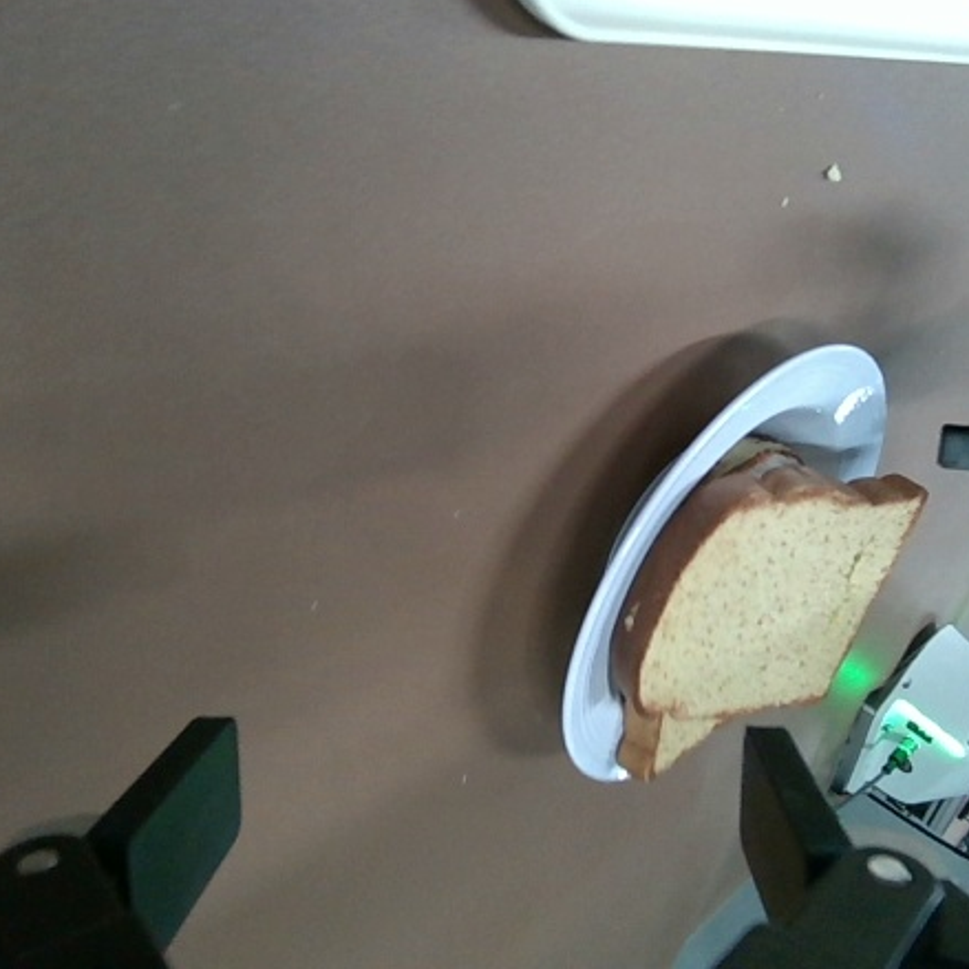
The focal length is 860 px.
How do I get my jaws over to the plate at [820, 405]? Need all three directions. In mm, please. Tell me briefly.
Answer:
129 millimetres to the right, 63 millimetres up and 212 millimetres forward from the fingertips.
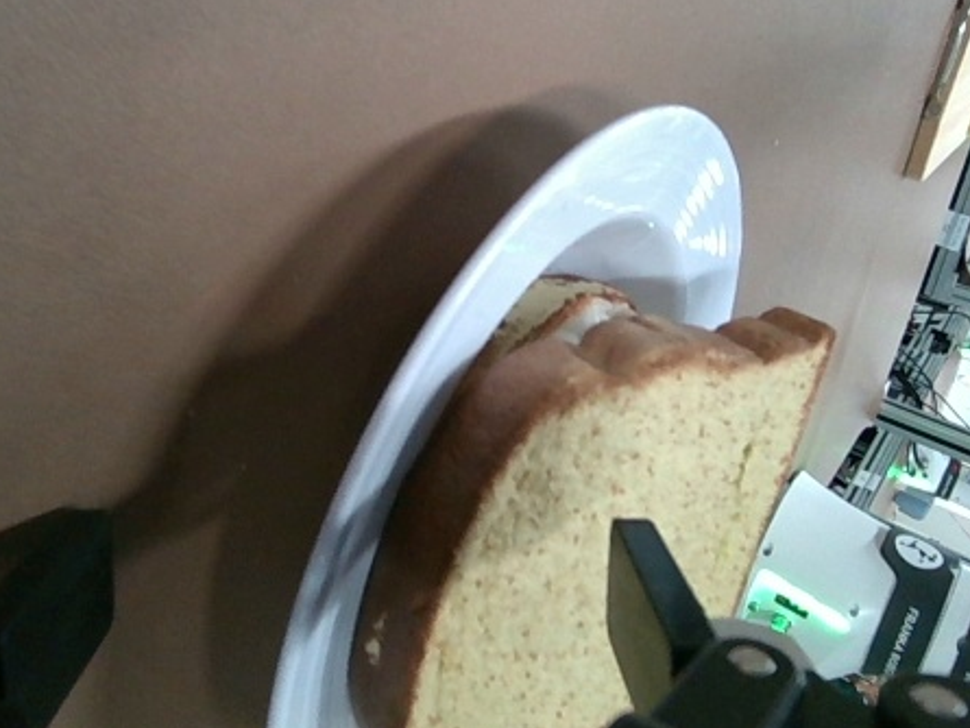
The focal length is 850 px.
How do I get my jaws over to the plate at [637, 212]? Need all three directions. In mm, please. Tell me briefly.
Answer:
69 millimetres to the right, 65 millimetres up and 66 millimetres forward from the fingertips.
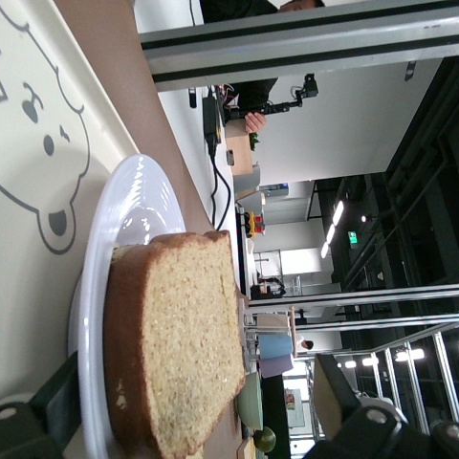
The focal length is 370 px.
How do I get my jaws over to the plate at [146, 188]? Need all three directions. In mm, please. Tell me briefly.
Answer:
40 millimetres to the left, 84 millimetres up and 68 millimetres forward from the fingertips.
